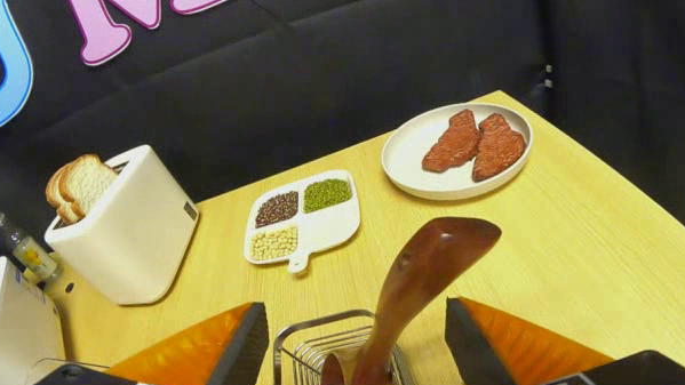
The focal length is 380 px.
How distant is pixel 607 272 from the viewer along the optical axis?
0.24 m

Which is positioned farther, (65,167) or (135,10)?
(135,10)

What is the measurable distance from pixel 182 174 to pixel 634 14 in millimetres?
946

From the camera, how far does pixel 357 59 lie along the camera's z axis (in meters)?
0.61

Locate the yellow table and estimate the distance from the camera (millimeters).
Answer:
(622,297), 217 millimeters

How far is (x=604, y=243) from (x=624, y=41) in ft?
1.70

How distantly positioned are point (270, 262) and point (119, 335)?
256 mm

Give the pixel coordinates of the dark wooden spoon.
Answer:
(416, 274)

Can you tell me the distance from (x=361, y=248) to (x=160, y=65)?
49.6cm

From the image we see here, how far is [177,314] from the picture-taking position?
402 mm

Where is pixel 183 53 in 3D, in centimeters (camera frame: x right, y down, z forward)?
(-28.1, -26.6, 55.2)

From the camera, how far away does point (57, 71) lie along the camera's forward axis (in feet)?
1.68

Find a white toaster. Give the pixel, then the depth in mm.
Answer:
(125,240), 389 mm

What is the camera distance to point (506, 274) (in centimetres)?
29.2

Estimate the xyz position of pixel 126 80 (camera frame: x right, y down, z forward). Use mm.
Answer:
(-401, -218, 558)

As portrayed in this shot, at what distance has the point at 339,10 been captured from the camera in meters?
0.55

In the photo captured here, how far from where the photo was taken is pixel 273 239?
44.7 centimetres

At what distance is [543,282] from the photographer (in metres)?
0.27

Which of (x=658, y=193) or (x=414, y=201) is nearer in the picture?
(x=414, y=201)

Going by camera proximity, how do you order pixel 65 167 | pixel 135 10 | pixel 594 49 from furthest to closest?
pixel 594 49 → pixel 135 10 → pixel 65 167

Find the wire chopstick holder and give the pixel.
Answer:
[299,377]
